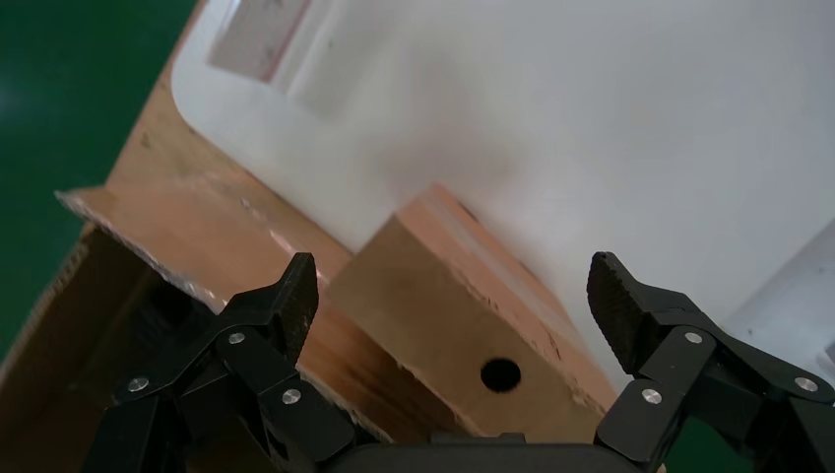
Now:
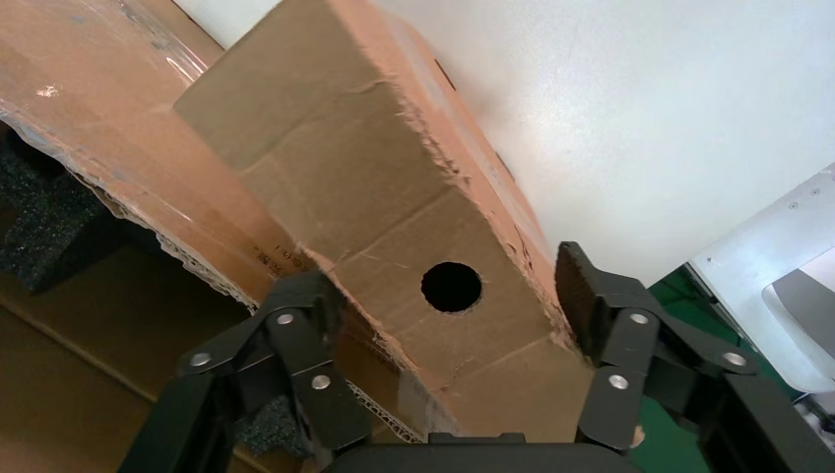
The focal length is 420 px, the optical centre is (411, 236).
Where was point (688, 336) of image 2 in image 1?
on the gripper
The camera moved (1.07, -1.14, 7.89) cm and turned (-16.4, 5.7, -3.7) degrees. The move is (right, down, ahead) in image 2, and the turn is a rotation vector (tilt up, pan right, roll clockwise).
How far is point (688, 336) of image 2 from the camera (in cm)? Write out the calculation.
Match in image 1: it moves with the camera, so can't triangulate
Estimated depth ≈ 10.6 cm
